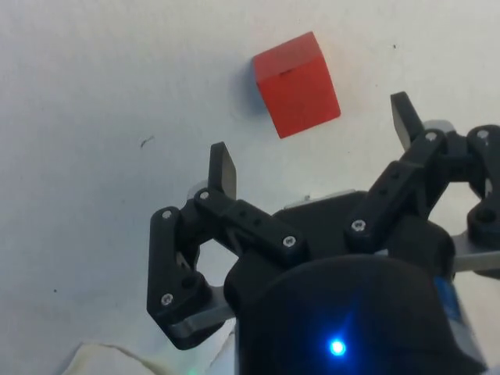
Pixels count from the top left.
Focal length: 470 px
Prompt: For a 10cm opening, is the red cube narrow enough?
Response: Yes

Prompt: Along the viewing direction, how far away is the red cube?
Response: Approx. 33.0cm

